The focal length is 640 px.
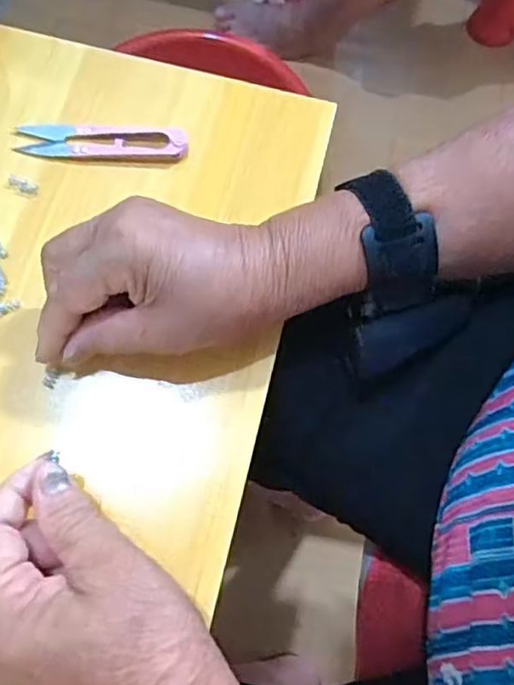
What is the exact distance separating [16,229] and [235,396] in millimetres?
159

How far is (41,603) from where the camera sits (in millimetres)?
244

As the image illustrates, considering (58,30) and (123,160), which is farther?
(58,30)

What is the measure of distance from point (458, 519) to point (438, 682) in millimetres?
71

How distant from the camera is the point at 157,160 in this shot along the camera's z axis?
378mm

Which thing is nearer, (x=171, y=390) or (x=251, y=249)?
(x=251, y=249)

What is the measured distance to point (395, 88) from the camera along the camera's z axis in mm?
1042

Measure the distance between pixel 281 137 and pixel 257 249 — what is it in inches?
4.88

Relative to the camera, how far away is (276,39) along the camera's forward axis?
0.982 meters

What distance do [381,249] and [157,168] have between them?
0.154 meters

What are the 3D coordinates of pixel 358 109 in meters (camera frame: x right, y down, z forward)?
(0.165, -0.379, 1.012)

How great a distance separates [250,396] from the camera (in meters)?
0.343

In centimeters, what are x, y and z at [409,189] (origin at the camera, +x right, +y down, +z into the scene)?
(7.3, -7.4, 30.3)

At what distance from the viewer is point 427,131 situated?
1.011 metres

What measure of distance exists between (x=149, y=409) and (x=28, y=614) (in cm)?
12.1

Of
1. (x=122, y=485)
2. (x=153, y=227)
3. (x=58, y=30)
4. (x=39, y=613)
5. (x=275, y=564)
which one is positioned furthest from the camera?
(x=58, y=30)

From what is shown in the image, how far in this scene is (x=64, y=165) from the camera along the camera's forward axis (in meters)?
0.374

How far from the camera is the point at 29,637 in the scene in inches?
9.39

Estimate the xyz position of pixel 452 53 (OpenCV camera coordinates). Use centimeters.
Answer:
(34.0, -50.4, 108.1)

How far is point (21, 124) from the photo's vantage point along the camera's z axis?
1.251 ft

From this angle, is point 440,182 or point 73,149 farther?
point 73,149

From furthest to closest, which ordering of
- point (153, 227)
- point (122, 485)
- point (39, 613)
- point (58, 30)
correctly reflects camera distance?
point (58, 30) > point (122, 485) > point (153, 227) > point (39, 613)

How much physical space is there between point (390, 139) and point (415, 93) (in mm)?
111
